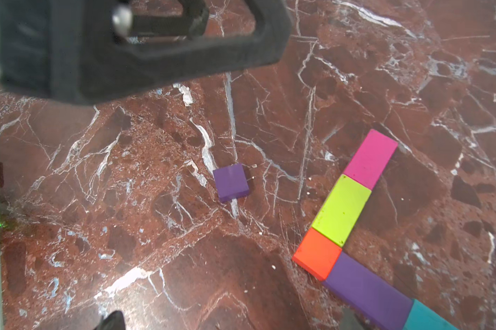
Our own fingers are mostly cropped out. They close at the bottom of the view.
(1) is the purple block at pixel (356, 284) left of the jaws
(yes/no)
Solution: No
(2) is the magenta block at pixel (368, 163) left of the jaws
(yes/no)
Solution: No
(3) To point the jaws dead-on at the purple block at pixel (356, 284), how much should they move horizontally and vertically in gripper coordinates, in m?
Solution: Right 0.100m and down 0.063m
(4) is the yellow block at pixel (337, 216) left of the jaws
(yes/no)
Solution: No
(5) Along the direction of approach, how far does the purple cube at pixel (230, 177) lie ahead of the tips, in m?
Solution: Around 0.150m
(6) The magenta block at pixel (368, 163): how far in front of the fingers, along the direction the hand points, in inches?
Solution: Around 6.0in
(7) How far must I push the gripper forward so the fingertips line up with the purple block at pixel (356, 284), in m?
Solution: Around 0.075m
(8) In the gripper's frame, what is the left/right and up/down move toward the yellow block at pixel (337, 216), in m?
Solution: Right 0.094m and down 0.029m
